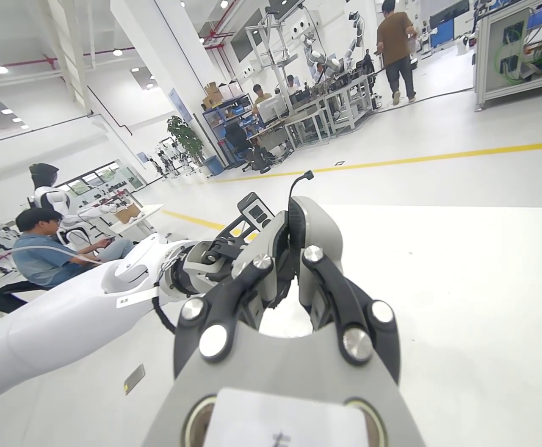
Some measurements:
Which sits closer to the camera, pixel (230,10) or pixel (275,164), in this frame?
Answer:
Of pixel (230,10) and pixel (275,164), the lower depth value goes to pixel (275,164).
Which is closest to the camera between pixel (107,186) and pixel (446,353)?
Answer:
Between pixel (107,186) and pixel (446,353), the one more in the foreground is pixel (446,353).
What's the distance from my viewpoint to pixel (106,157)? Roughly is fine.
Answer:
Pixel (106,157) has a depth from the camera of 5.5 metres.
Along the viewing direction, how far away is pixel (225,202)? Roughly is fine.
Answer:
Pixel (225,202) sits 3.3 metres from the camera.
Please give distance of pixel (275,164) from pixel (446,353). Roughly is fine.
Answer:
In the real scene, pixel (275,164) and pixel (446,353) are separated by 4.0 metres, point to point.
